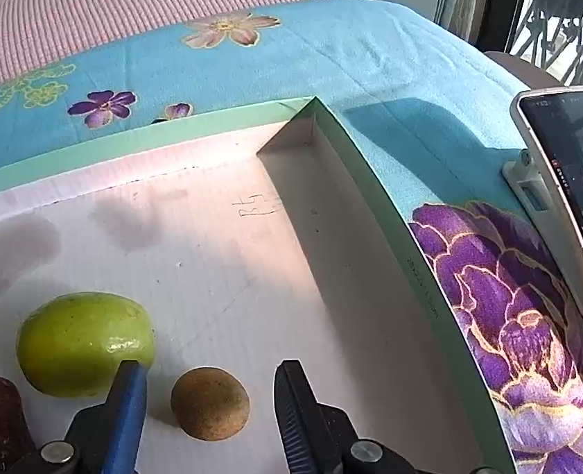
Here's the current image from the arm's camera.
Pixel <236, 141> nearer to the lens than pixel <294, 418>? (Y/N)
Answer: N.
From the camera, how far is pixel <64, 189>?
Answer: 0.200 m.
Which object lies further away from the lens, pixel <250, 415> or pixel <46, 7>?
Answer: Pixel <46, 7>.
